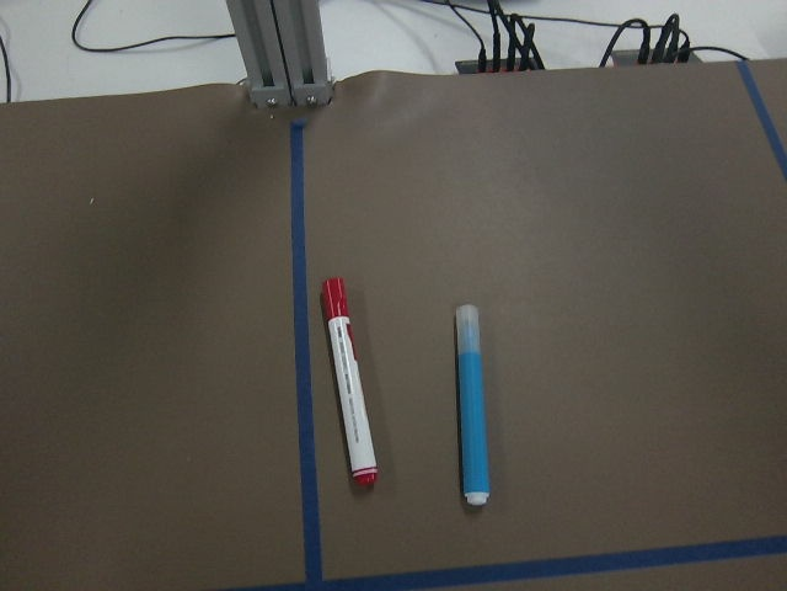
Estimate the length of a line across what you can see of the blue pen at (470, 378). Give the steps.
True size ≈ 13.3 cm
Edge pixels: (468, 304), (476, 505)
Size in the image = √((476 - 468)² + (505 - 304)²) = 201 px
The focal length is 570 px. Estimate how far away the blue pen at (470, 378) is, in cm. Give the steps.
Distance = focal length × true size / size in the image = 570 × 13.3 / 201 = 37.7 cm
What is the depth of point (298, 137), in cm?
47.4
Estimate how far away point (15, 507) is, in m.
0.357
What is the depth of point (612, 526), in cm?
35.4
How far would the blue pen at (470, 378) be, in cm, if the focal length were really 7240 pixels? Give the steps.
Distance = focal length × true size / size in the image = 7240 × 13.3 / 201 = 479.1 cm
